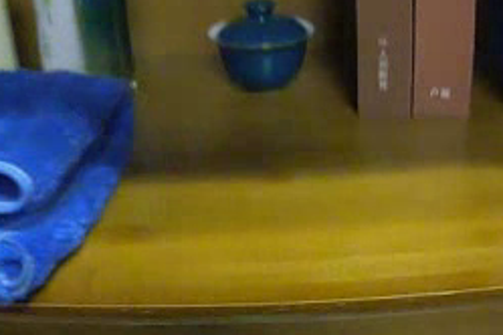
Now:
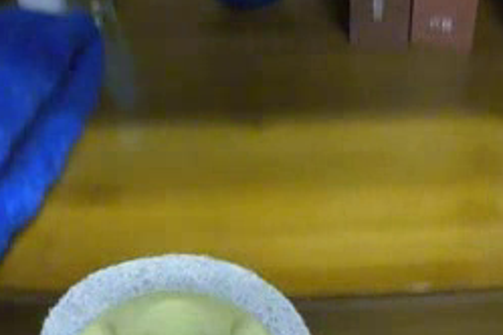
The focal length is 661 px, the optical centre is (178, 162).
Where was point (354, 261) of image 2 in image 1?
[381, 275]
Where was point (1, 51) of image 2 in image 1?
[46, 102]
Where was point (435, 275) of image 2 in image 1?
[457, 284]
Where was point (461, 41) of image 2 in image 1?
[459, 108]
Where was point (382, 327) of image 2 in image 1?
out of view
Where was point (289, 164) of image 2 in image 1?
[313, 206]
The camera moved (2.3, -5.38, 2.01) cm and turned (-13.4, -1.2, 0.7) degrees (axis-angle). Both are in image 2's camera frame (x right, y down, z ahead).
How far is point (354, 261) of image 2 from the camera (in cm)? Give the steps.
Same point in image 1: (381, 275)
Lens distortion: too large to triangulate
Depth ≈ 25.4 cm
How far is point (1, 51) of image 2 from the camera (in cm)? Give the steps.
Same point in image 1: (46, 102)
Lens distortion: too large to triangulate
Depth ≈ 31.4 cm
